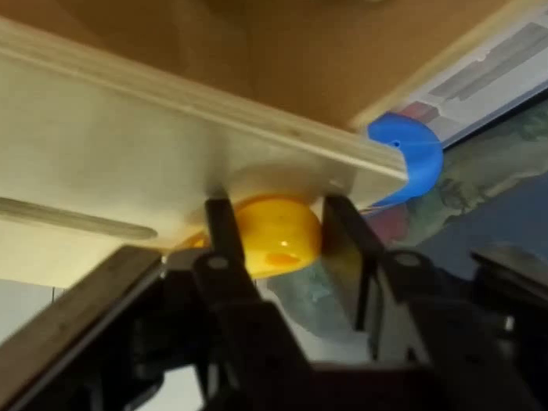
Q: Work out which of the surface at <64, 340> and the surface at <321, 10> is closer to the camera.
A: the surface at <64, 340>
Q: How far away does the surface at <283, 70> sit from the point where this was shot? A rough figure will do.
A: 0.19m
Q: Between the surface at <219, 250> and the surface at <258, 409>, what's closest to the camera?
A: the surface at <258, 409>
